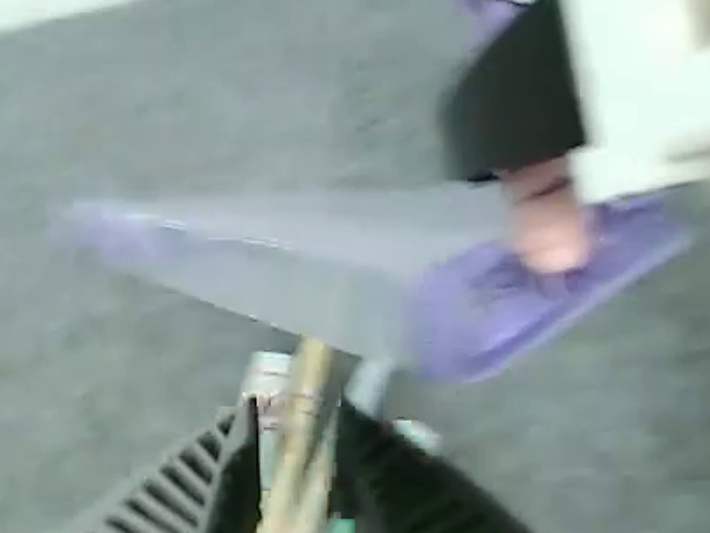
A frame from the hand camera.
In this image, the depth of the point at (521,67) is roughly 12.9 cm.
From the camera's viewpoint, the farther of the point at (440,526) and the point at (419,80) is the point at (419,80).
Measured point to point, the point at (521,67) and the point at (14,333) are 28.8 cm apart.
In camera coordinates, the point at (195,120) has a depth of 43.1 cm.
